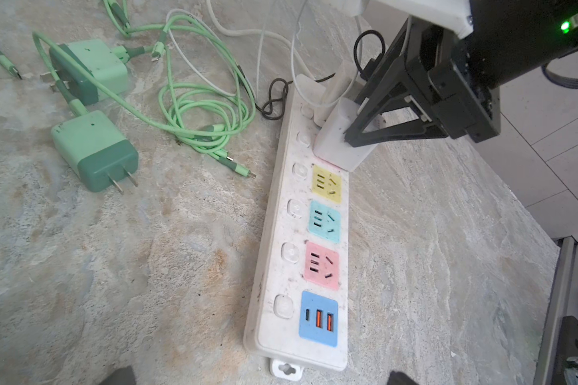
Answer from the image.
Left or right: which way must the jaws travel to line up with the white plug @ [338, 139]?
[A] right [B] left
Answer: [A]
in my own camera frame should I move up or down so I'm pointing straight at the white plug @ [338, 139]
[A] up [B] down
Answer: [A]
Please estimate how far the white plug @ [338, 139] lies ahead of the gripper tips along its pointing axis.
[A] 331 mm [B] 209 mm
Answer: [B]
